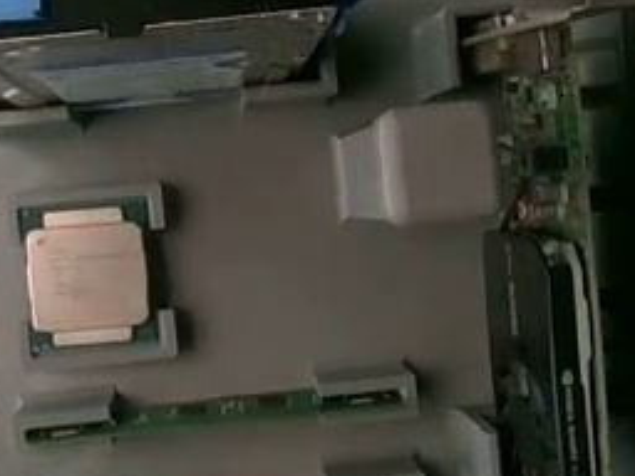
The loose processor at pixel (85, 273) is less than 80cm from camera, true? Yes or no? Yes
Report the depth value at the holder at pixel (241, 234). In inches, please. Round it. 15in or so.
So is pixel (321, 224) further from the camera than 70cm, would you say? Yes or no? No
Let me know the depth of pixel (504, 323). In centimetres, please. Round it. It's about 34cm away.
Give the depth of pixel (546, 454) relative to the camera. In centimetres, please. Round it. Looks like 32cm.
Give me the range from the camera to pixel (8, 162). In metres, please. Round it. The camera is 0.36m from pixel (8, 162).
